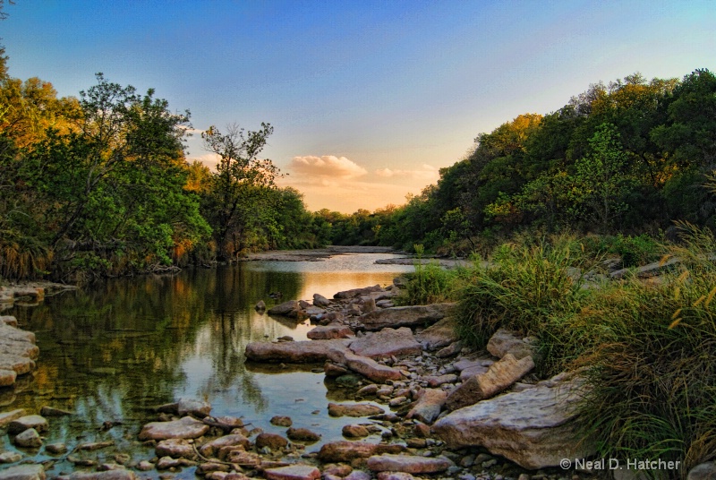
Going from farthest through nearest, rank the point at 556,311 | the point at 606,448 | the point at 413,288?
1. the point at 413,288
2. the point at 556,311
3. the point at 606,448

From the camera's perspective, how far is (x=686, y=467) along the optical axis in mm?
3287

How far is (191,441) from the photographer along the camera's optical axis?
5004 millimetres

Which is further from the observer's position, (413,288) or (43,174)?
(43,174)

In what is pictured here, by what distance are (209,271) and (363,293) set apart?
54.8 ft

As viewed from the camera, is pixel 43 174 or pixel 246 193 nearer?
pixel 43 174

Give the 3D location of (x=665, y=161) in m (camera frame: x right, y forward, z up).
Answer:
(18.50, 30.28, 4.71)

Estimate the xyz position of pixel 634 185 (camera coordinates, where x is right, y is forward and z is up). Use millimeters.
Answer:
(16255, 29625, 3188)

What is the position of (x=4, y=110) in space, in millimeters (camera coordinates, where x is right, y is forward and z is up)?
(-12279, 17500, 4497)

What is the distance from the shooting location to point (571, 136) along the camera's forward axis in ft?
119

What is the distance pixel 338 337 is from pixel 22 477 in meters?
6.50

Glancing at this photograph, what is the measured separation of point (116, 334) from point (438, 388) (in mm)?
7572

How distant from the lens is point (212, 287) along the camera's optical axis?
21438 mm

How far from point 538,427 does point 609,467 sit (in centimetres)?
55

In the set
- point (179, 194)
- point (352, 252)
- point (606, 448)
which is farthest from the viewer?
point (352, 252)

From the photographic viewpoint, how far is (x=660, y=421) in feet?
11.5

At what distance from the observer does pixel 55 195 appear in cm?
1997

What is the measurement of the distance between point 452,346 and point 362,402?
2.26 meters

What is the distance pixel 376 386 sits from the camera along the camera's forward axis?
6832 mm

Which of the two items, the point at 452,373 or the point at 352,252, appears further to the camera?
the point at 352,252

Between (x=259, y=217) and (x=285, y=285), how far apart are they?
55.5 feet

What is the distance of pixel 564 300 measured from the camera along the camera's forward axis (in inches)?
274

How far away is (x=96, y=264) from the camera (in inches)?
821
